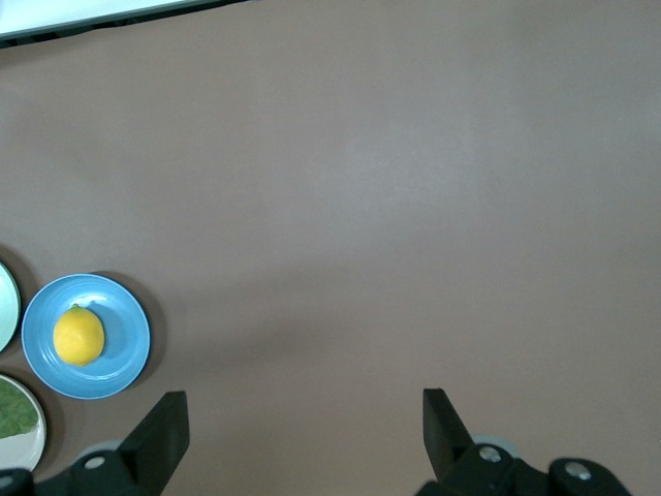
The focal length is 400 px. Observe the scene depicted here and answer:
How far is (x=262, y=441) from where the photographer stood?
0.64 metres

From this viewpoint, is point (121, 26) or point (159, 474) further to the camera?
point (121, 26)

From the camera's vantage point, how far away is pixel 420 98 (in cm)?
59.9

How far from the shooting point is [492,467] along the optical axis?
0.10m

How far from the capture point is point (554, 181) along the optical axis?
60.6cm

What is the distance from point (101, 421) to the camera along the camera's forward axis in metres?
0.64

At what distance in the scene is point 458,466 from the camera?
102mm

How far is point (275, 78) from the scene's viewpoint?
0.60 m

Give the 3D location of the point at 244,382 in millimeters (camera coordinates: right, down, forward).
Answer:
(-142, 212, 636)

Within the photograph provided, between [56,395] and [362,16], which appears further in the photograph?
[56,395]

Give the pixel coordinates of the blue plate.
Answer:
(125, 346)

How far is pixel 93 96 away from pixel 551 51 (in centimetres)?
69.3

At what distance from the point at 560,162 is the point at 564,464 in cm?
61.0

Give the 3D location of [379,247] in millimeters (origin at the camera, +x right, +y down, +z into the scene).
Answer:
(71, -3, 616)

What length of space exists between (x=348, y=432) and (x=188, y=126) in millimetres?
541

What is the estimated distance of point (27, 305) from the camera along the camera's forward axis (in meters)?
0.62

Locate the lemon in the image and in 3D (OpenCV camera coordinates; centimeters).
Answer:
[79, 336], at (-37.1, 12.7, 57.8)

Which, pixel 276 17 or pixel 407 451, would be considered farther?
pixel 407 451

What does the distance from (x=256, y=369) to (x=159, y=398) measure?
0.544ft
